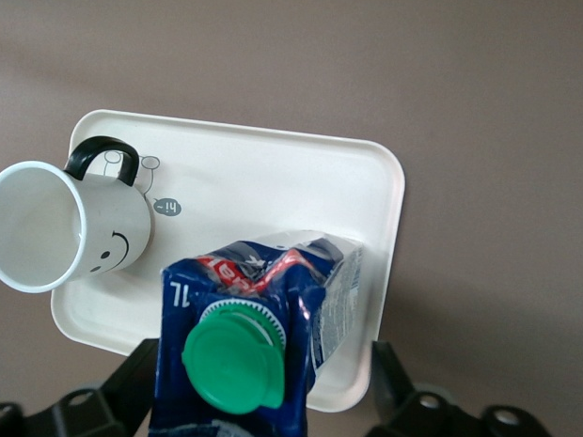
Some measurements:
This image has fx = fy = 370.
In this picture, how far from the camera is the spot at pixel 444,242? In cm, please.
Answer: 28 cm.
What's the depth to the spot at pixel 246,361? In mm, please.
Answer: 109 mm.
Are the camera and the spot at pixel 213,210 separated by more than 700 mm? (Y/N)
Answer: N.
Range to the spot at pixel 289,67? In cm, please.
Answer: 31 cm.
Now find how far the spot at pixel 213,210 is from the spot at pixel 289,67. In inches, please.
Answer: 5 in.
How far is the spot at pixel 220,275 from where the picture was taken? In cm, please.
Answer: 14 cm.
